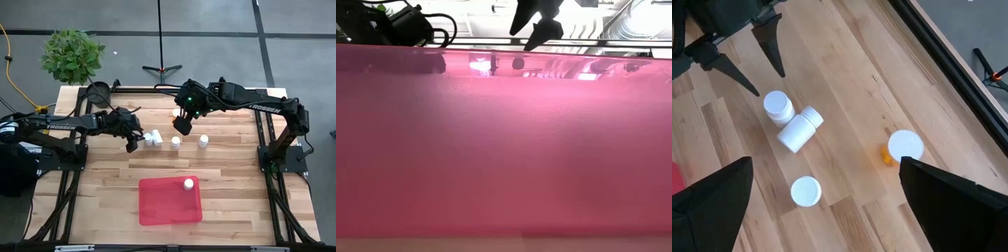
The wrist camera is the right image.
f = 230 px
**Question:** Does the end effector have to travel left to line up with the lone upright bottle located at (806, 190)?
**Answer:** yes

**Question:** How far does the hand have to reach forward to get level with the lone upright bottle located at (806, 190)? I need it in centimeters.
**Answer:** 14.3

